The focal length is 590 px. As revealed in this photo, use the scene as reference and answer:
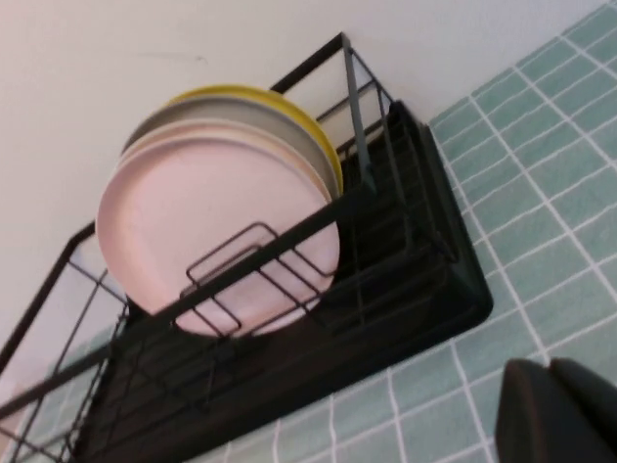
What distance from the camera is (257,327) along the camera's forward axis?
48.4 centimetres

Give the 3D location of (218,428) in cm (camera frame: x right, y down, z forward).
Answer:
(-7.1, 15.7, 46.9)

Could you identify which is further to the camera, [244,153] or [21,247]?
[21,247]

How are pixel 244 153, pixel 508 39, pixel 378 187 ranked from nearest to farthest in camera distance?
pixel 378 187, pixel 244 153, pixel 508 39

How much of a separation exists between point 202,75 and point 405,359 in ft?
1.21

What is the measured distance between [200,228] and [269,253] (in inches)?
5.19

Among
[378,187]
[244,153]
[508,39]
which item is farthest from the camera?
[508,39]

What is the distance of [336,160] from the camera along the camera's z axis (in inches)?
20.11

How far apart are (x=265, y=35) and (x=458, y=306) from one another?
34.6 cm

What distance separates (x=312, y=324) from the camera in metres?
0.47

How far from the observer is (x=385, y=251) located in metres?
0.48

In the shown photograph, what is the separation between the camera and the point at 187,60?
607mm

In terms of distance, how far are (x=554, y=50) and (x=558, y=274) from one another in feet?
0.94

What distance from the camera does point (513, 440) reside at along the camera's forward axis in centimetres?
10.4

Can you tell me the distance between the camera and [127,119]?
2.114 ft

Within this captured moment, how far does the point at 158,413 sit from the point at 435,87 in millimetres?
424

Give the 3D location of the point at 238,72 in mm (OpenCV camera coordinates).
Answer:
(-73, -164, 615)

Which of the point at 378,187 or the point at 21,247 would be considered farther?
the point at 21,247

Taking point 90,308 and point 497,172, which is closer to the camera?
point 497,172

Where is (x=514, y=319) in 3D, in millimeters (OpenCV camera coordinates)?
(133, 57, 384)

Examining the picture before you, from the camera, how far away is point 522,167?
48.6cm

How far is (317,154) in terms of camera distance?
48.8cm

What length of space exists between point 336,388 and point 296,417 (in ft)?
0.13
